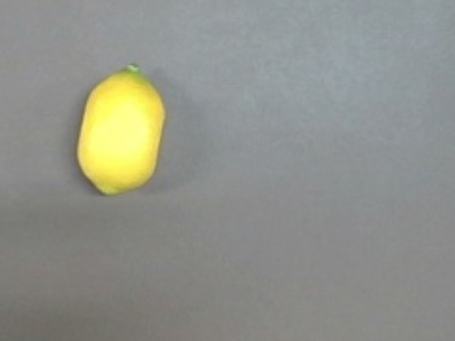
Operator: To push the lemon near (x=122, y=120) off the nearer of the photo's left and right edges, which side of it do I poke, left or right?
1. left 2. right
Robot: 2.
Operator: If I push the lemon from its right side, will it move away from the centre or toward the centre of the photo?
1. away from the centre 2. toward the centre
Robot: 1.
